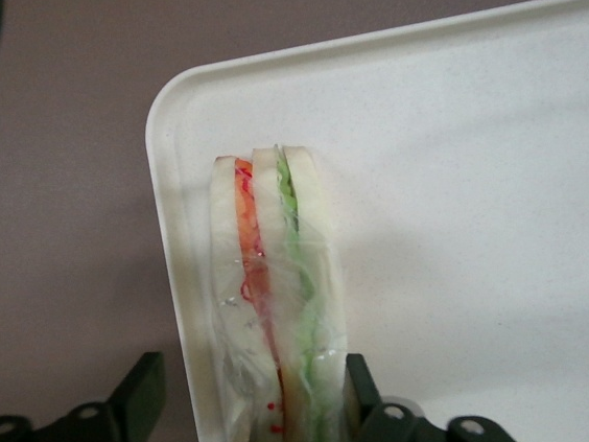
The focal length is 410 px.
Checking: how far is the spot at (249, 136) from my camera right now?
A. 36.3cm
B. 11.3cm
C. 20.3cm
C
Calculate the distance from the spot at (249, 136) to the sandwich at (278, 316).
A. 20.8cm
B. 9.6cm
B
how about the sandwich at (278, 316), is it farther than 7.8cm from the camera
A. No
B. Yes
B
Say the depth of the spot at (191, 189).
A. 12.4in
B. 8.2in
B
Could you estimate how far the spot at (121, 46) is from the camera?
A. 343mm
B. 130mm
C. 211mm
C
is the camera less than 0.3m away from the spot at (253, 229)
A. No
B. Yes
B
